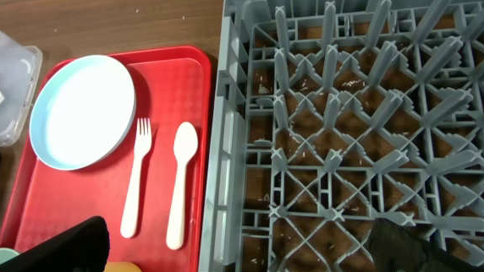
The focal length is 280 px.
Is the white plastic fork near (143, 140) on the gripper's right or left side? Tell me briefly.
Left!
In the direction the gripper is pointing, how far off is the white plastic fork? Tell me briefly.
About 26.9 cm.
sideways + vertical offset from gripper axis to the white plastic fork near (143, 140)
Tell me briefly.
Move the gripper 13.6 cm left and 10.1 cm down.
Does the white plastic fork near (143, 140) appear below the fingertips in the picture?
No.
